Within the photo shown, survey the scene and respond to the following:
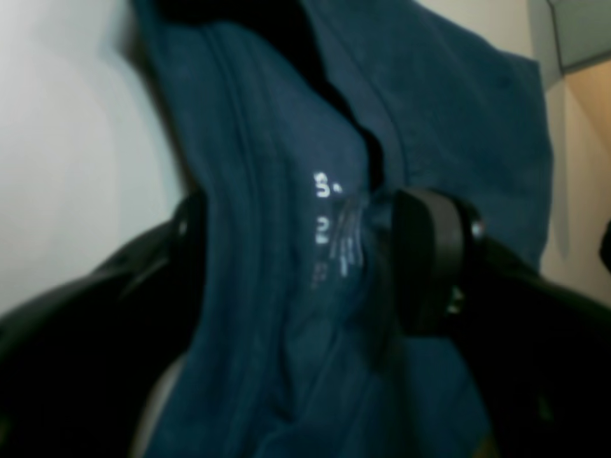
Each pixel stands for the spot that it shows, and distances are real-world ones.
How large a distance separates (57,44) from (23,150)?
30mm

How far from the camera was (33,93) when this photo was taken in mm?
88

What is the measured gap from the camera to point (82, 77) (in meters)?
0.10

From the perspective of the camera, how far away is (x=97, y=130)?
9.6 cm

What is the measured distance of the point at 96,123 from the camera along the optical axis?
9.5cm

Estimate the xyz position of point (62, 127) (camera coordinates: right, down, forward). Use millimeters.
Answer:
(-63, -26, 91)

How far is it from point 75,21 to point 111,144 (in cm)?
3.4

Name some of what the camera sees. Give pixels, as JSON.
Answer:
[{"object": "white printed label", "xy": [331, 231]}]

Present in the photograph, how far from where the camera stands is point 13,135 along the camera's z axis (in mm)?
85

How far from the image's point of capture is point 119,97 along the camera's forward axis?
100 mm

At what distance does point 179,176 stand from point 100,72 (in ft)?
0.12

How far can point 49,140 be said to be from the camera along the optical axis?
0.09 m

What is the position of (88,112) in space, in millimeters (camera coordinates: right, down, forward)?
(-58, -31, 95)

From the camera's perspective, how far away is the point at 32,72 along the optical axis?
0.09m
